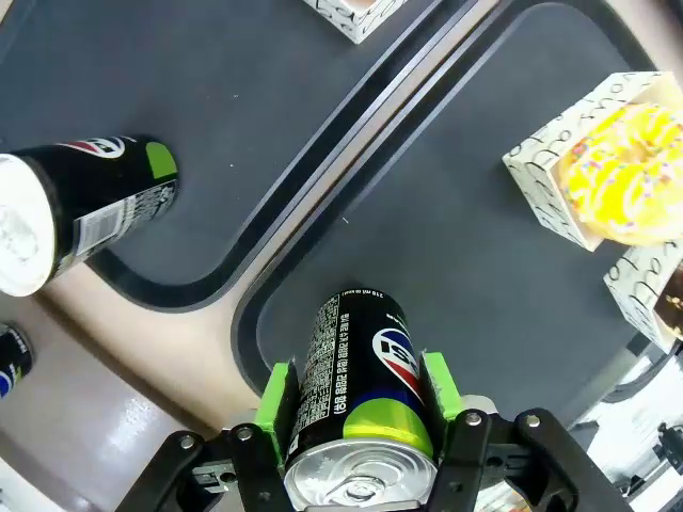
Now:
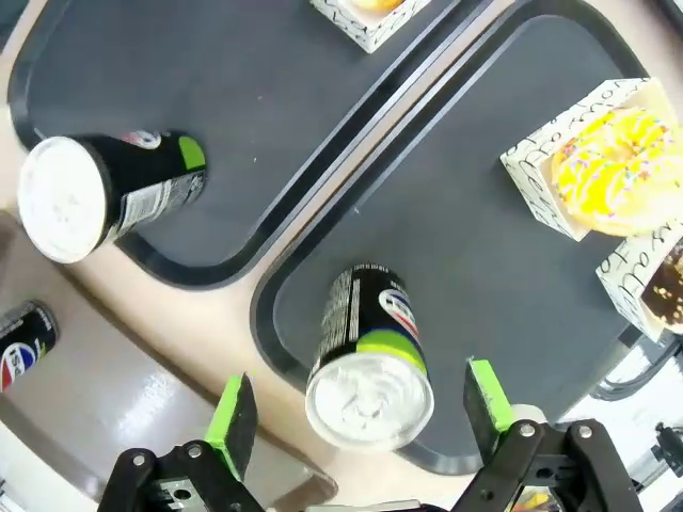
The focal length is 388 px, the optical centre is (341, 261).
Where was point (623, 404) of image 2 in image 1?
[624, 406]
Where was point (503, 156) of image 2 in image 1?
[505, 156]
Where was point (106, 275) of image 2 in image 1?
[78, 295]
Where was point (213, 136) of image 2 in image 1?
[185, 141]
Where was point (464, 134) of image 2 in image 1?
[463, 134]
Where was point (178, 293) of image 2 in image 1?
[154, 315]
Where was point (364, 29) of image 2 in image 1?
[351, 16]
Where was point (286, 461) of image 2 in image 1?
hidden
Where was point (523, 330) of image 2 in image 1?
[527, 343]
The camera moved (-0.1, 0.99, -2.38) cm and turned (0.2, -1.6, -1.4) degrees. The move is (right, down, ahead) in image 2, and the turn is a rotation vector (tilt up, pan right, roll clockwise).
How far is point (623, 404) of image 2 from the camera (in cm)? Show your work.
In image 1: (624, 406)
Lens distortion: too large to triangulate
Depth by eye: about 47.6 cm
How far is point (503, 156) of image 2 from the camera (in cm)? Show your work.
In image 1: (505, 156)
Lens distortion: too large to triangulate
Depth by eye: about 22.5 cm
